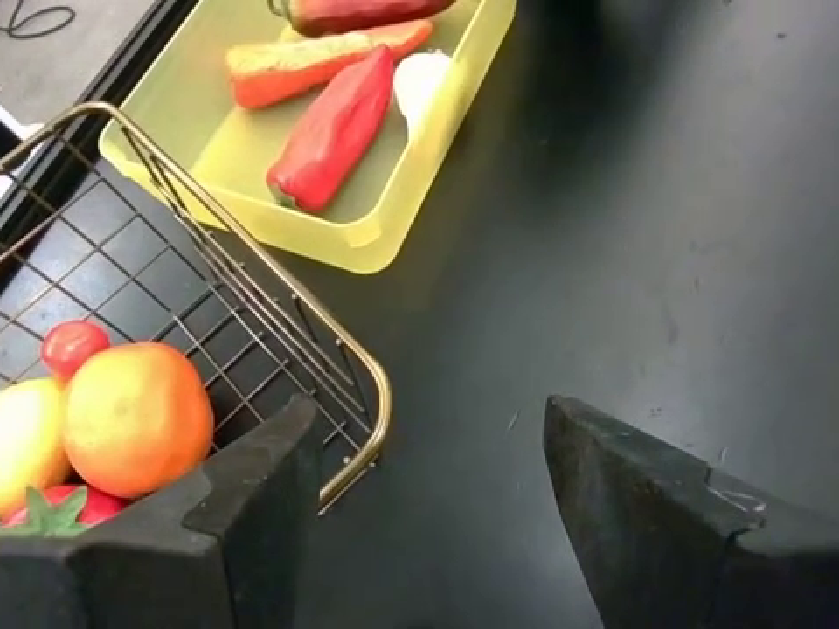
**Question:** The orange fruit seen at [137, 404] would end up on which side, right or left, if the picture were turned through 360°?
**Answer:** Left.

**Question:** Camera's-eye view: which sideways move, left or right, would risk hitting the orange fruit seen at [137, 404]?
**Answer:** Left.

